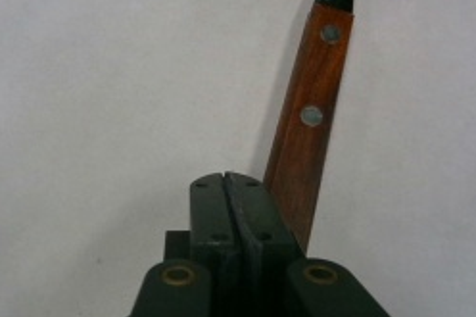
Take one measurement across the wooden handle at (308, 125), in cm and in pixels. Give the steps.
Real span: about 1.4 cm
Opposite edges: (279, 120), (328, 129)
Span in pixels = sqrt((328 - 279)^2 + (129 - 120)^2) = 50 px
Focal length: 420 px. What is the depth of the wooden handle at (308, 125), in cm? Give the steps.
Distance from the camera = focal length * real span / span in pixels = 420 * 1.4 / 50 = 11.8 cm
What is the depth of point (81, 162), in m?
0.122
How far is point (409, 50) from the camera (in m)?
0.132
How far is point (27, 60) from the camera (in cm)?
12.9
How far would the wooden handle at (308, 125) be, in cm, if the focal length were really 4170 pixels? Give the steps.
Distance from the camera = focal length * real span / span in pixels = 4170 * 1.4 / 50 = 116.8 cm
